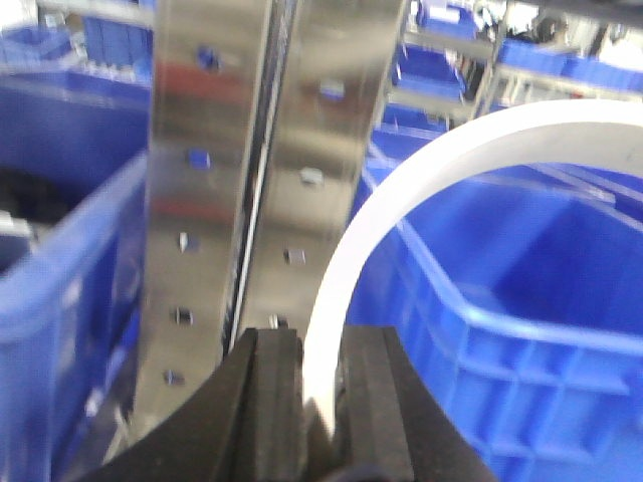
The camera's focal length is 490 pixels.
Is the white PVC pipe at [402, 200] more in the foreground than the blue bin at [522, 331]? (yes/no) Yes.
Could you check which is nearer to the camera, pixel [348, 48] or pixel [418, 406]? pixel [418, 406]
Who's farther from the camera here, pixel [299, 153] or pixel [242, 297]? pixel [242, 297]
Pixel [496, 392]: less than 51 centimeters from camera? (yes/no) Yes.
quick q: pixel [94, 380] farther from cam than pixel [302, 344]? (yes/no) Yes.
